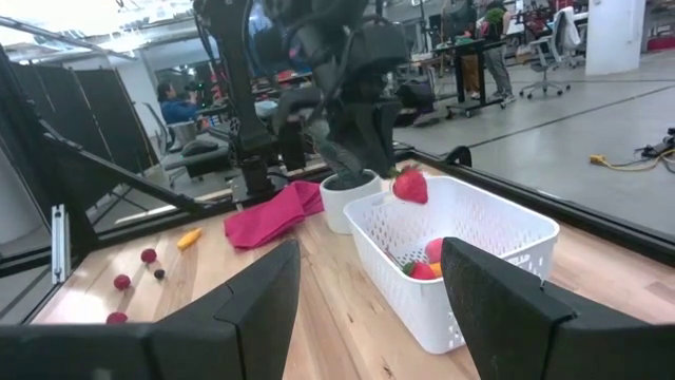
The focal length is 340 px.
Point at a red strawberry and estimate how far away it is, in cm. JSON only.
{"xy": [410, 187], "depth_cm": 31.5}
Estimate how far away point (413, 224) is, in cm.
45.9
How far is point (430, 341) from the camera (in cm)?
29.4
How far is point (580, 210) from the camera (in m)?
0.443
